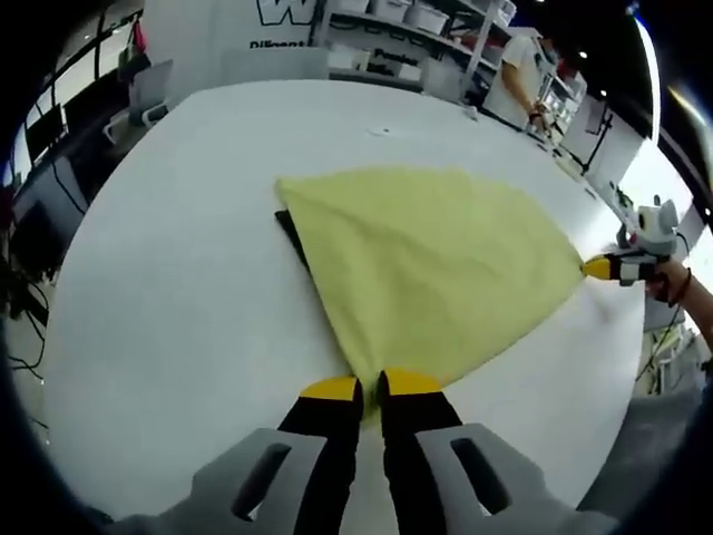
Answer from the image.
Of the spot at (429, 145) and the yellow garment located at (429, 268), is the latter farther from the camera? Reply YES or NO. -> NO
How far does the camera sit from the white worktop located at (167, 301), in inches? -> approximately 4.8 in
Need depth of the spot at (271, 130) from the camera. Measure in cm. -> approximately 29.6 cm
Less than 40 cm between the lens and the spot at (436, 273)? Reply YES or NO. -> YES
